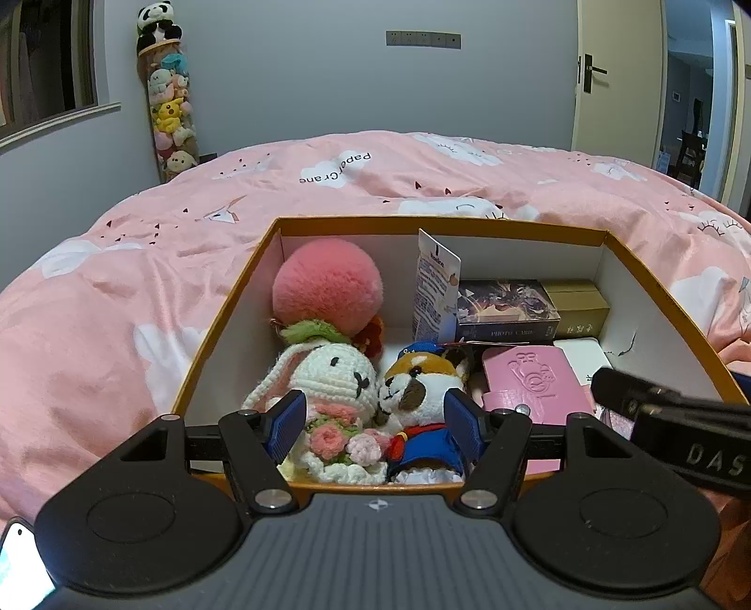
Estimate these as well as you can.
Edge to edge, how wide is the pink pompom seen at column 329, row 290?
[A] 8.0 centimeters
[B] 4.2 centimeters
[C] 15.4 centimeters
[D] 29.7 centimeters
A
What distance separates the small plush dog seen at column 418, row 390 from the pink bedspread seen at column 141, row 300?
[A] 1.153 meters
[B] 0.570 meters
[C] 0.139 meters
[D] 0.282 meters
D
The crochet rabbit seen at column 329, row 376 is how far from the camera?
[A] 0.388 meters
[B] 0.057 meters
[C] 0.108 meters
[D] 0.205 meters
D
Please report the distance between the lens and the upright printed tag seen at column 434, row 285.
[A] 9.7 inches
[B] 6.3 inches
A
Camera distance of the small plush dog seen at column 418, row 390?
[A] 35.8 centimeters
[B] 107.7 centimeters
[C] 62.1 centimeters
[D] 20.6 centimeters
D
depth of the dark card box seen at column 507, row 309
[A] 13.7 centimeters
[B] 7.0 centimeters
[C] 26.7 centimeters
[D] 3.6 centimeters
C
